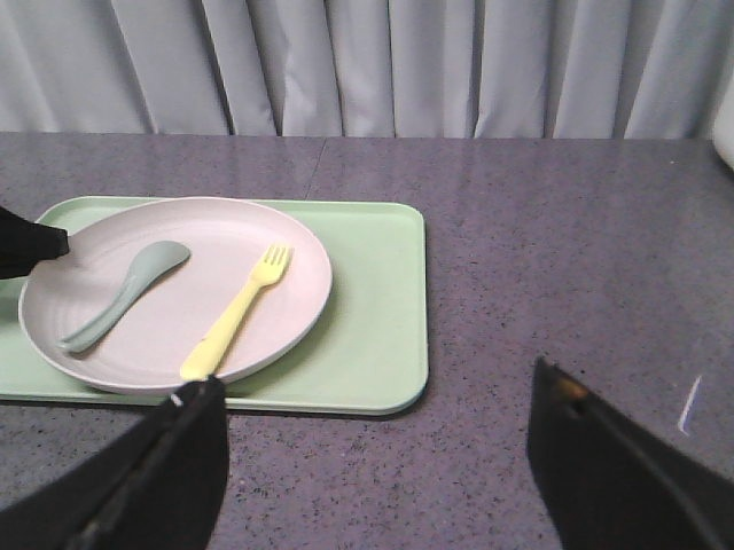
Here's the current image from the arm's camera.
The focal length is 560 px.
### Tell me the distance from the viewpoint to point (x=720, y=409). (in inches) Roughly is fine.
The camera is 14 inches from point (x=720, y=409).

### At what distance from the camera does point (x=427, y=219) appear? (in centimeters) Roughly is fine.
Maybe 57 centimeters.

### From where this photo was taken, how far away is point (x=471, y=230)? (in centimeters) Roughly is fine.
Roughly 55 centimeters from the viewpoint.

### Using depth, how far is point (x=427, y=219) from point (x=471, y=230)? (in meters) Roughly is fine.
I get 0.05 meters.

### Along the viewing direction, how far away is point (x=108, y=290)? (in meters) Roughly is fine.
It's roughly 0.47 meters from the lens.

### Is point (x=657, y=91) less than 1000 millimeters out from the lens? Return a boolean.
true

